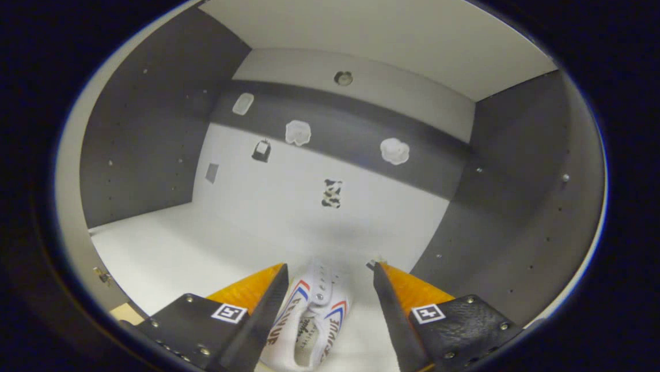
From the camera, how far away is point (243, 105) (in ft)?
0.956

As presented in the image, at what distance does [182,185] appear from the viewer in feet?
0.970

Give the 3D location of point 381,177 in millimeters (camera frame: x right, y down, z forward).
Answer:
(82, -16, 283)

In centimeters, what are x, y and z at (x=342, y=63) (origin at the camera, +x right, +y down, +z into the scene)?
(2.1, -25.1, 26.1)

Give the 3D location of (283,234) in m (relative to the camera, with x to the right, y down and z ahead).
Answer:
(-0.086, 0.100, 0.318)

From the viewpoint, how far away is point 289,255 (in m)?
0.315

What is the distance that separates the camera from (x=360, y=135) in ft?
0.912

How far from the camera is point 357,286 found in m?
0.278

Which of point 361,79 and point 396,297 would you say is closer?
point 396,297

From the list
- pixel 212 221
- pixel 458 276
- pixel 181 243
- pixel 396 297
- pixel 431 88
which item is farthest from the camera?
pixel 212 221

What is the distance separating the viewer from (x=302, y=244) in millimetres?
317

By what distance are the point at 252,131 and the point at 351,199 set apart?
8.67 inches

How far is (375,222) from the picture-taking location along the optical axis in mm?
294

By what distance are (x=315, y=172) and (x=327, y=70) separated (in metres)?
0.212

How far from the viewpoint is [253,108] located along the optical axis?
290 mm

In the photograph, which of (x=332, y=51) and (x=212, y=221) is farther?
(x=212, y=221)

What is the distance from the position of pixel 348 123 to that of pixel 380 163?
8.9 cm

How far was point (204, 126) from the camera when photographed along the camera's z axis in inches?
11.61

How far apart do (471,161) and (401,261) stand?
0.785 feet

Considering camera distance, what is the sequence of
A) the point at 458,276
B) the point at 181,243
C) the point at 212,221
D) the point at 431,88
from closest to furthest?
the point at 458,276
the point at 181,243
the point at 431,88
the point at 212,221

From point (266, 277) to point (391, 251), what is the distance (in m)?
0.247

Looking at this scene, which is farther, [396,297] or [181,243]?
[181,243]

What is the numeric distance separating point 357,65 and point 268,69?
0.172m
